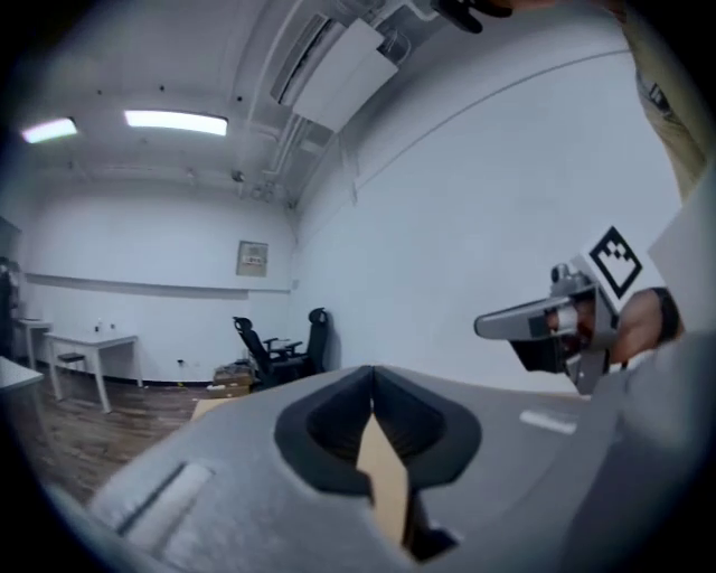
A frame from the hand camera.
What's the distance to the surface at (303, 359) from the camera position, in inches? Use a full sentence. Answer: The surface at (303, 359) is at a depth of 50.9 inches.
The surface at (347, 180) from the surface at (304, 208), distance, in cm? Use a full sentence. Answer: The surface at (304, 208) lies at a distance from the surface at (347, 180) of about 123.2 centimeters.
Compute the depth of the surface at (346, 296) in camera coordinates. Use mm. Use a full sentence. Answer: In camera coordinates, the surface at (346, 296) has a depth of 1376 millimeters.
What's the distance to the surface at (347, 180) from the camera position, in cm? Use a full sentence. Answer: The camera sees the surface at (347, 180) at a depth of 137.2 centimeters.
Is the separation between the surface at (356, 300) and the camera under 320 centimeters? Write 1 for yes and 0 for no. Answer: 1
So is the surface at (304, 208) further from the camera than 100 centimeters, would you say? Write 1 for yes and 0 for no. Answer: 1
